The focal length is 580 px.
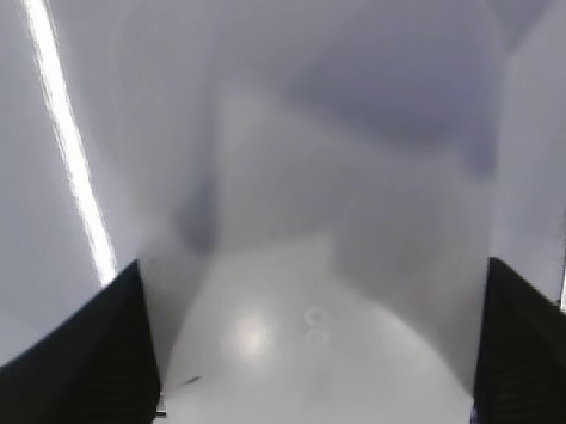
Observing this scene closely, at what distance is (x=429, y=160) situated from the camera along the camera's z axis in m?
0.10

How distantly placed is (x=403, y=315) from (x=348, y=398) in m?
0.02

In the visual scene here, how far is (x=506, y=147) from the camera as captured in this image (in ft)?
0.54

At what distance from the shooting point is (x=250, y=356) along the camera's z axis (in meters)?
0.11

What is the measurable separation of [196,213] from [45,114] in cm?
10.9

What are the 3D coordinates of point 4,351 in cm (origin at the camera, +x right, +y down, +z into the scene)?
(-11.2, 5.6, 25.2)

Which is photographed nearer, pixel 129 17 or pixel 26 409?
pixel 26 409

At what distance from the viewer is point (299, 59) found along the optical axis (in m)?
0.09

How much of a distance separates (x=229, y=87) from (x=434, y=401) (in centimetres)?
7.4

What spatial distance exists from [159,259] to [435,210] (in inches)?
1.97

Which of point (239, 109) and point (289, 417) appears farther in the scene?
point (289, 417)

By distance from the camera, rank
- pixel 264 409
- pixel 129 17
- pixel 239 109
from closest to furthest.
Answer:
pixel 239 109, pixel 264 409, pixel 129 17

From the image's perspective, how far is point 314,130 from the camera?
0.317ft

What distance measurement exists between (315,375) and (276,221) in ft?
0.11

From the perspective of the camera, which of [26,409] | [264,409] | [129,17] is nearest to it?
[26,409]

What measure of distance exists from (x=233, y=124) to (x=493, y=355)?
0.06 meters

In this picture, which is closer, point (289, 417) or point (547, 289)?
point (289, 417)

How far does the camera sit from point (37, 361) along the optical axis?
3.30 inches

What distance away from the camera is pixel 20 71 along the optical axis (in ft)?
0.60

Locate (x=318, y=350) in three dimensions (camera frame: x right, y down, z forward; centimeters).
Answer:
(0.7, 2.6, 11.2)

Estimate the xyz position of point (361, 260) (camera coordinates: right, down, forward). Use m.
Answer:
(0.014, 0.009, 0.105)

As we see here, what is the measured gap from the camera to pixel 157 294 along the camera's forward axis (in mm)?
108

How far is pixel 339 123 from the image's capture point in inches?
3.79
